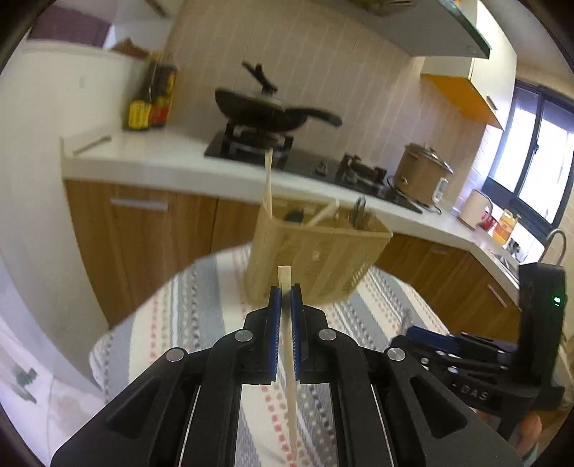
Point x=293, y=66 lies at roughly 73.9 centimetres from the camera.
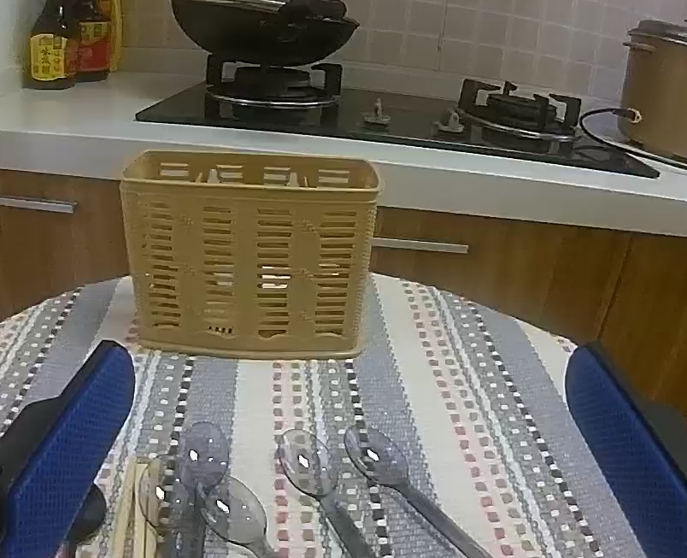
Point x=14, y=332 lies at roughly 38.9 centimetres from the camera.
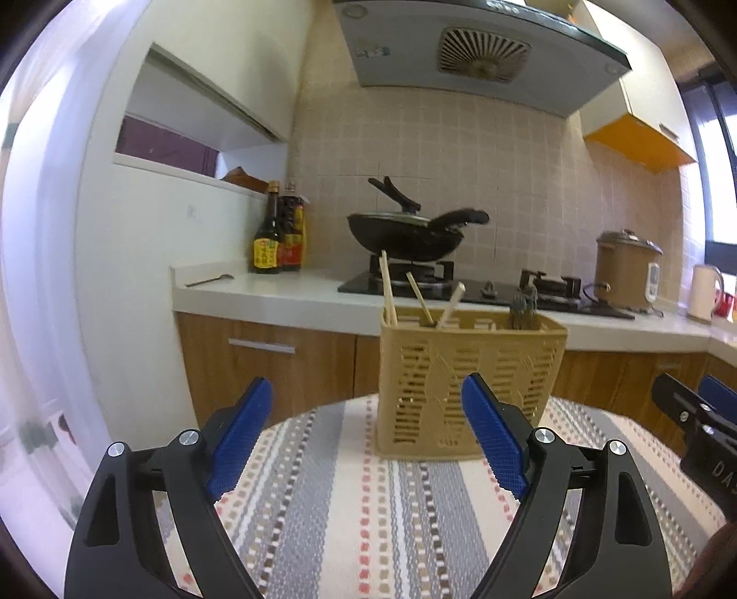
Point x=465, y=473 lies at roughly 23.2 centimetres from the camera.
